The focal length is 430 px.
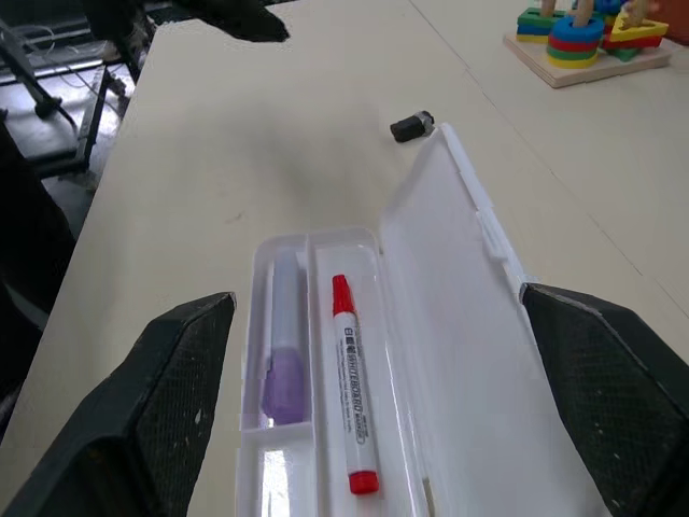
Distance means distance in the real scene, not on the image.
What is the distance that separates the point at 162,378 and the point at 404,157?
1.129 ft

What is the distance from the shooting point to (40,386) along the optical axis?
26.5 cm

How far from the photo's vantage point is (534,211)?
12.50 inches

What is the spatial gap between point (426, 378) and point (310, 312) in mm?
88

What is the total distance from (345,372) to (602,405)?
0.574 ft

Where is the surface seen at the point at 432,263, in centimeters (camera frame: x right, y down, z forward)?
(5.0, 0.2, 22.8)

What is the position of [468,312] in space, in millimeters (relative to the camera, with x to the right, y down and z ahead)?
(58, 24, 188)

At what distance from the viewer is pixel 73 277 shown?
328 millimetres

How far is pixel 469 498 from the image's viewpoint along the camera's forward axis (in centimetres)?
16.9

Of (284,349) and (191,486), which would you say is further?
(284,349)

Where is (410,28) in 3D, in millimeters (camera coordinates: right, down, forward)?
(97, -314, 568)

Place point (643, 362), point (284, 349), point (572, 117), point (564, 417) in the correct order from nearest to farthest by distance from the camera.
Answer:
point (643, 362)
point (564, 417)
point (284, 349)
point (572, 117)

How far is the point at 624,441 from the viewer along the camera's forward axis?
6.6 centimetres

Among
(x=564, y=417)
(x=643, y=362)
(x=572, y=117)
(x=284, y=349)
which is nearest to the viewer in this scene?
(x=643, y=362)

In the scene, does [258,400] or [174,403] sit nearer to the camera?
[174,403]

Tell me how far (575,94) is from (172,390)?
47.6 cm

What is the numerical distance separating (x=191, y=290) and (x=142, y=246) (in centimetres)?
7.4

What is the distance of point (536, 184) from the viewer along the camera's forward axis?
1.107ft

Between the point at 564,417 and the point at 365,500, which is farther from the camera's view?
the point at 365,500

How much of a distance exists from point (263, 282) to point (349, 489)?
0.478ft

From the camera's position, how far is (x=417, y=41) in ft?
1.77

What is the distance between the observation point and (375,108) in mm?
440

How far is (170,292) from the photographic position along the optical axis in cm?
30.6
